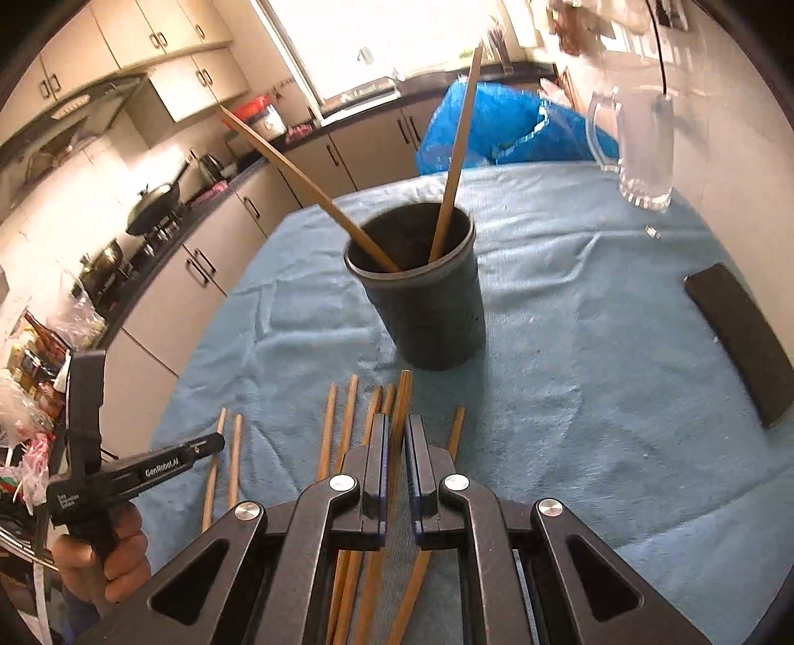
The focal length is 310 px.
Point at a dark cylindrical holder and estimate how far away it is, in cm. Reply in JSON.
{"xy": [431, 312], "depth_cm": 17.7}
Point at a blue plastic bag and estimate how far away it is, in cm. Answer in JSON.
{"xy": [516, 126], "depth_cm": 54.2}
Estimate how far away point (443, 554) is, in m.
0.15
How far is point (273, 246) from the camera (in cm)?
49.3
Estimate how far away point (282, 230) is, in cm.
52.8
